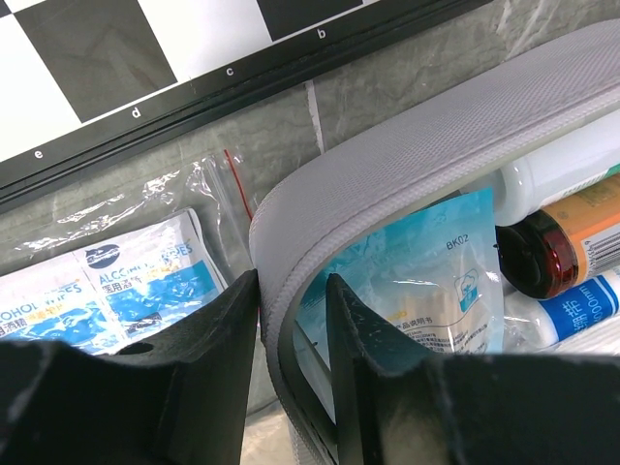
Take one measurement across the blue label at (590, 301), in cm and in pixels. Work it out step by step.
Physical size ≈ 3.3 cm
Endpoints: (552, 320), (612, 291)
Size in the image = √((612 − 552)² + (320 − 291)²) = 67 px
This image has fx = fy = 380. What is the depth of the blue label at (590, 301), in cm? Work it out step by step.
Distance from the camera = focal length × physical size ÷ size in the image = 380 × 3.3 ÷ 67 = 18.7 cm
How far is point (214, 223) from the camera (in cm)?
16.9
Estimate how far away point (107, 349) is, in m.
0.17
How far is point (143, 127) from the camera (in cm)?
13.3
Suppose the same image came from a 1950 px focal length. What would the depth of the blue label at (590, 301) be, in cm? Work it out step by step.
Distance from the camera = focal length × physical size ÷ size in the image = 1950 × 3.3 ÷ 67 = 96.0 cm
